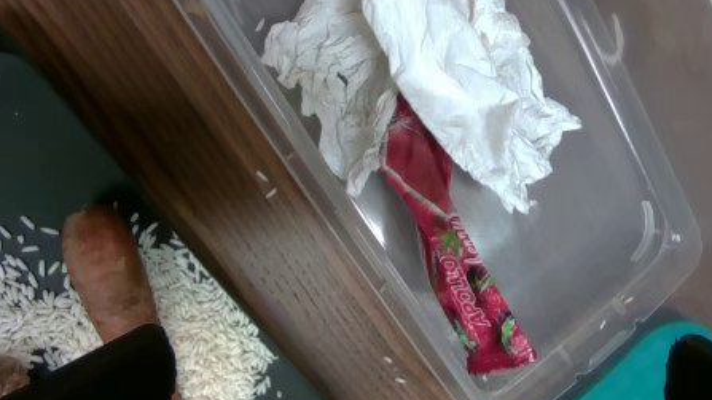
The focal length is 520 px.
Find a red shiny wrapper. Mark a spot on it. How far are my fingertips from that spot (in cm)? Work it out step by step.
Where the fingertips would meet: pixel (420, 355), depth ≈ 9.5 cm
Red shiny wrapper: pixel (418, 163), depth ≈ 24.4 cm
Forward = object depth - fingertip depth = 24.4 - 9.5 = 14.9 cm
Right of the fingertips ≈ -0.3 cm
Down from the fingertips ≈ -3.8 cm
Straight-line distance = √(forward² + right² + down²) = √(14.9² + (-0.3)² + (-3.8)²) = 15.4 cm
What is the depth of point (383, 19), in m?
0.22
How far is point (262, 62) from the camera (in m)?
0.24
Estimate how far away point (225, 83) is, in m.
0.24
